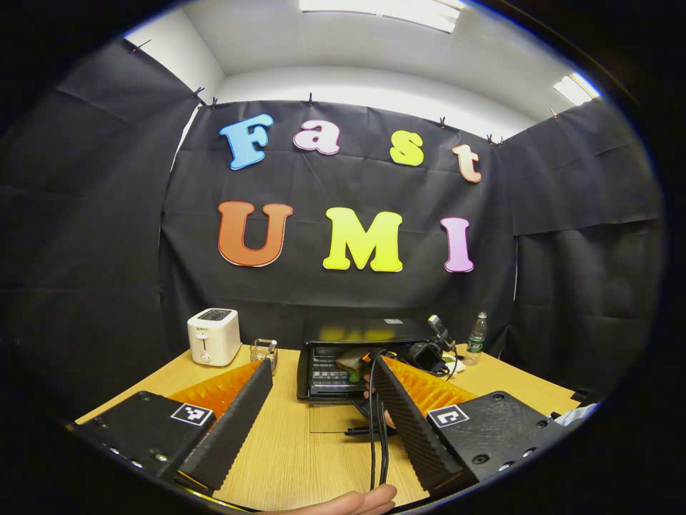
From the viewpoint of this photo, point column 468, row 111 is 1095 millimeters away.
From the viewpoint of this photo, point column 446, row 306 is 900 millimeters away.
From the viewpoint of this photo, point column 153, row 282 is 645 millimeters away.
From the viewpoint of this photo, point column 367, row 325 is 564 millimeters away.
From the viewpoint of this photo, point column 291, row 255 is 841 millimeters away.
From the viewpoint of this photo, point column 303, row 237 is 860 millimeters away.
